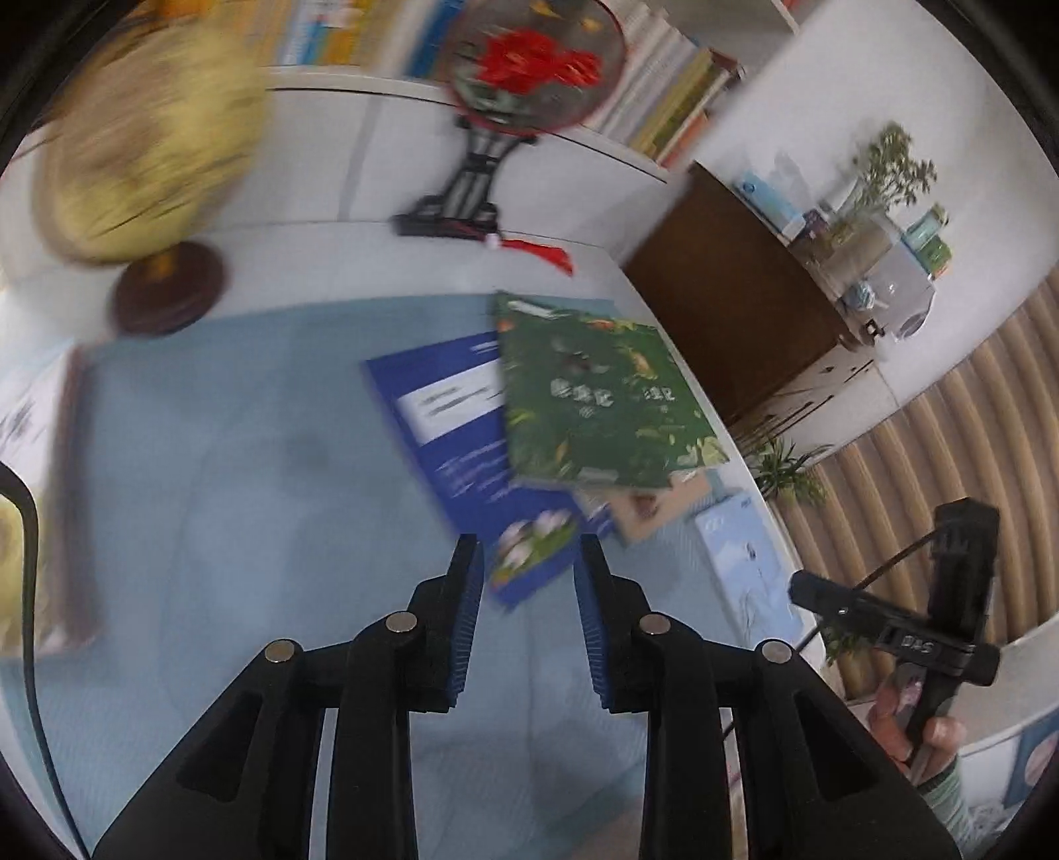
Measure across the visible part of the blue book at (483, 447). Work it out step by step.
Physical size ≈ 22.4 cm
Edge pixels: (421, 347), (562, 572)
Apparent size = √((562 - 421)² + (572 - 347)²) = 266 px
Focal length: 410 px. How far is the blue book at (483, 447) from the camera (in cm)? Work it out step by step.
Depth = focal length × physical size / apparent size = 410 × 22.4 / 266 = 34.5 cm
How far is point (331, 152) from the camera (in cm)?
32.3
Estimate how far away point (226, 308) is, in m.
0.287
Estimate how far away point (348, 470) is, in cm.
27.2
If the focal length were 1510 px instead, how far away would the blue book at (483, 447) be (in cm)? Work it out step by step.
Depth = focal length × physical size / apparent size = 1510 × 22.4 / 266 = 127.2 cm
